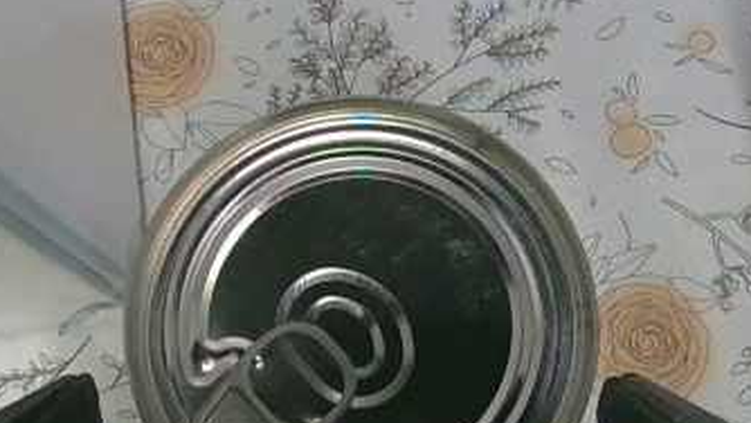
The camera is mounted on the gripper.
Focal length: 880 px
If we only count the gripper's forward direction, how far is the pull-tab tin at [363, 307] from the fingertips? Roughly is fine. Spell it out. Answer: eighteen millimetres
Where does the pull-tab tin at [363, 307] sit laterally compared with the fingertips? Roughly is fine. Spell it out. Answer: right two millimetres
